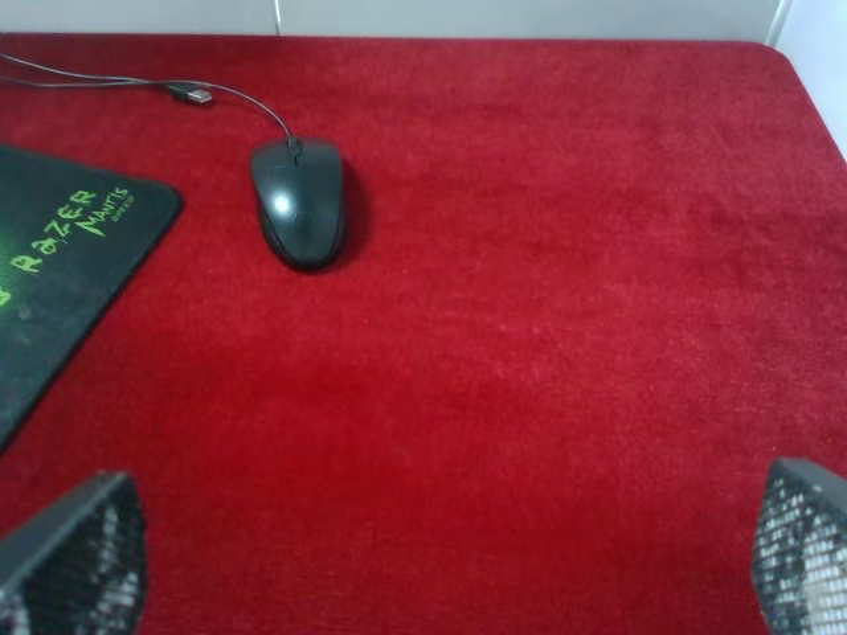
width of the mouse (centimeters)? Digits only.
=> 5.1
How far from the camera would you say the mouse is (centimeters)? Digits only.
=> 48.6
